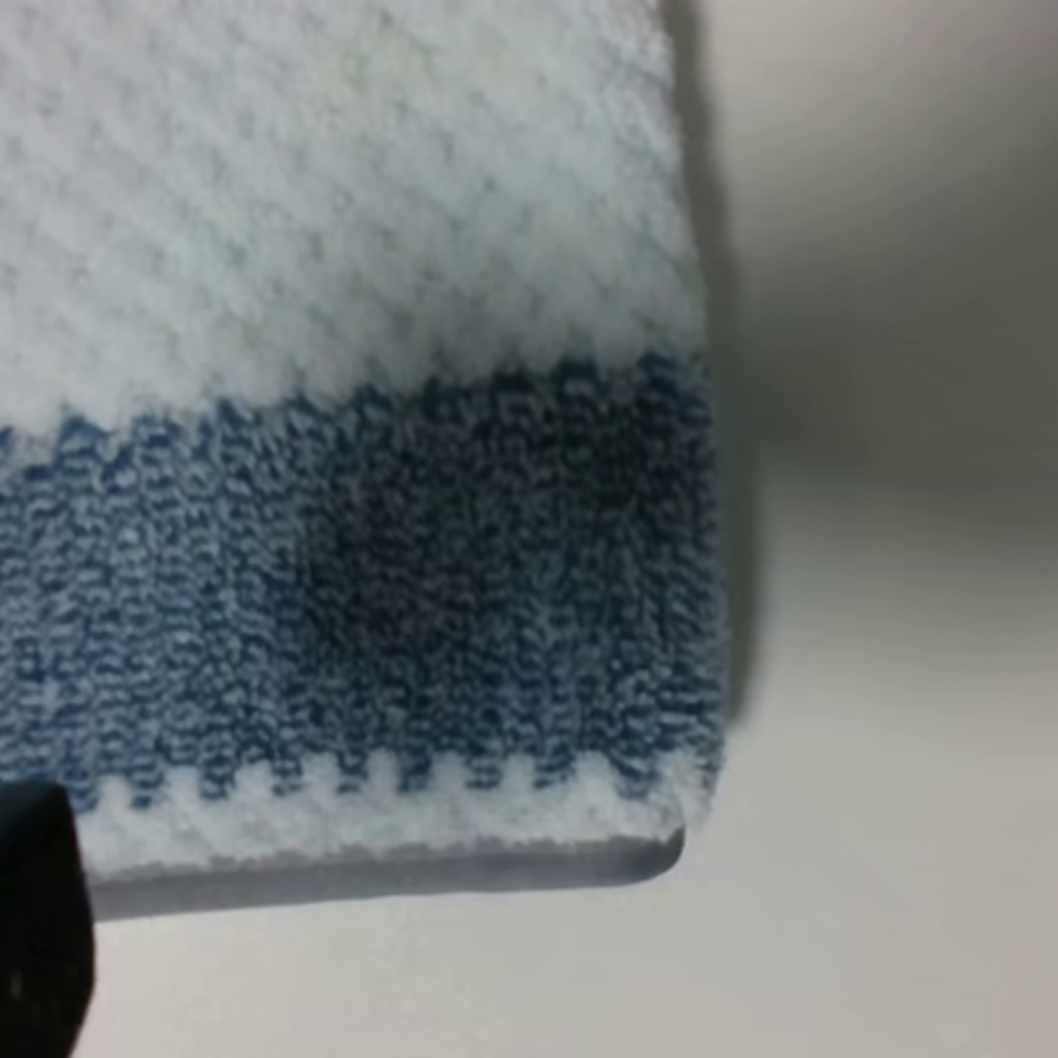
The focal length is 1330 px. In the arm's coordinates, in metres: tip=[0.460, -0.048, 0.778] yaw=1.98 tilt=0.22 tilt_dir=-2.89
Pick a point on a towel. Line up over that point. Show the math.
Towel: at (378, 640)
Spot straight below the gripper: (605, 754)
Gap right in the picture ≈ -0.025 m
Gap up in the picture ≈ 0.012 m
Picture right, in the arm's axes = (cos(yaw), sin(yaw)) = (cos(1.98), sin(1.98)) = (-0.398, 0.917)
Picture up, in the arm's axes = (-sin(yaw), cos(yaw)) = (-0.917, -0.398)
Move = gap right × picture right + gap up × picture up = -0.025 × (-0.398, 0.917) + 0.012 × (-0.917, -0.398) = (-0.001, -0.028) m
Target = tip + move = (0.460, -0.048) + (-0.001, -0.028) = (0.459, -0.076) m
Length of the move = √((-0.001)² + (-0.028)²) = 0.028 m
Lined up already (within 0.02 m)? 0.028 ≥ 0.02, so no
